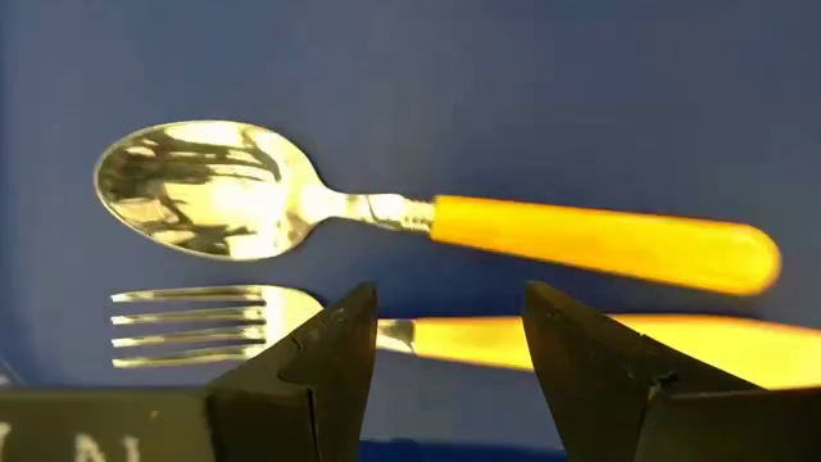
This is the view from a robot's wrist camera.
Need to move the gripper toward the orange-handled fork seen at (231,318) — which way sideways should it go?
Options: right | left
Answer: left
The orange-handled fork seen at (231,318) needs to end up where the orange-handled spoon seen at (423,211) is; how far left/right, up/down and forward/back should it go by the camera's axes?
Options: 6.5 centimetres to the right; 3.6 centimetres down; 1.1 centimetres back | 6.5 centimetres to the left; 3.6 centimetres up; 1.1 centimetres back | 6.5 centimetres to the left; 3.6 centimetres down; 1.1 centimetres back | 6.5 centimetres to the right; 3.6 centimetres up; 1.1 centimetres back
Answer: 6.5 centimetres to the right; 3.6 centimetres up; 1.1 centimetres back
